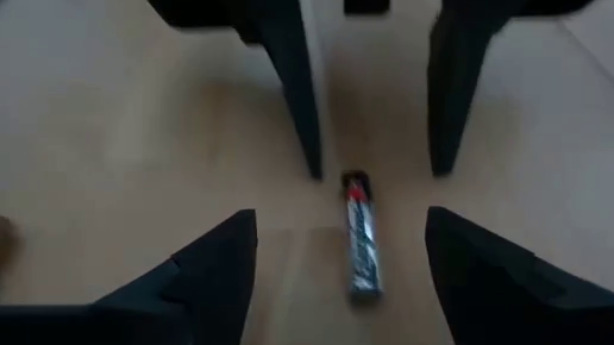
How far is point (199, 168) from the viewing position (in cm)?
14.6

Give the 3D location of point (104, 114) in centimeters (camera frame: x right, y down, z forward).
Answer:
(-8.8, -2.5, 16.4)

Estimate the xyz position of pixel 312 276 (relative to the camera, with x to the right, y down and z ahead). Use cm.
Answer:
(0.2, 3.1, 11.8)

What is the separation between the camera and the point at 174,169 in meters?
0.145

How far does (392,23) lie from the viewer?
215 mm

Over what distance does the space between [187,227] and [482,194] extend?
0.103 meters

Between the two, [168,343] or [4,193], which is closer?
[168,343]

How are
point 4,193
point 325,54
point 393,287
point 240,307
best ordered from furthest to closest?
point 325,54
point 4,193
point 393,287
point 240,307

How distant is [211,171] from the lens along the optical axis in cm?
14.4

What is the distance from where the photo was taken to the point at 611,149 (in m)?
0.154

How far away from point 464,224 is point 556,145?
0.295 feet

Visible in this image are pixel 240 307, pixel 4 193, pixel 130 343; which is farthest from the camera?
pixel 4 193

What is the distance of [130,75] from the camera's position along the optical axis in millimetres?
182

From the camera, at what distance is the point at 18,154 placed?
149 mm

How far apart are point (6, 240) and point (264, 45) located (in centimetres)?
10.7

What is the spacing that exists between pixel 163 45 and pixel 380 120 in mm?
120

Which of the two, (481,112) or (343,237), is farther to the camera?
(481,112)

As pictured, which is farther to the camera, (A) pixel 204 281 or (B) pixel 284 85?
(B) pixel 284 85

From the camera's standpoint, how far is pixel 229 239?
85 millimetres

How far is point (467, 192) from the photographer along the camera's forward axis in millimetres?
140

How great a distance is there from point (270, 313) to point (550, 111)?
145 mm

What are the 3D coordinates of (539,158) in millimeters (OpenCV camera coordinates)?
(90, -5, 151)
